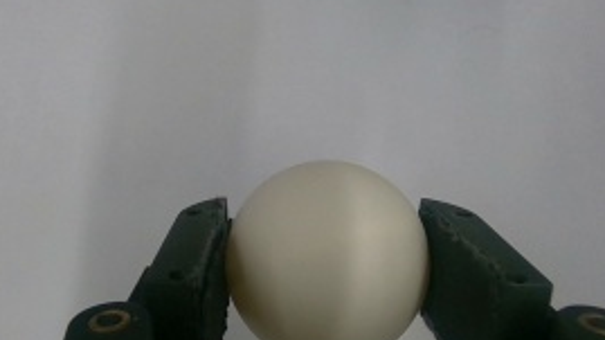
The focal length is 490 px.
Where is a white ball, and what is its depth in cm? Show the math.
Pixel: (324, 269)
Edge pixels: (228, 263), (428, 263)
Size in pixels = 428 − 228 = 200 px
Real size ≈ 3.4 cm
Distance from the camera = focal length × real size / size in pixels = 490 × 3.4 / 200 = 8.3 cm
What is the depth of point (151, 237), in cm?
21.3
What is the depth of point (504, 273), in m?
0.067
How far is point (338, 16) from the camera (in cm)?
21.6
